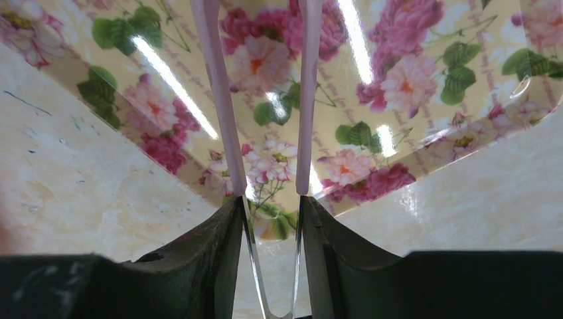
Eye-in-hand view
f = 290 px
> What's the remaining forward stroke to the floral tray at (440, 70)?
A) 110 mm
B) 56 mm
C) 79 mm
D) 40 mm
B
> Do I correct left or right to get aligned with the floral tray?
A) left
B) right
B
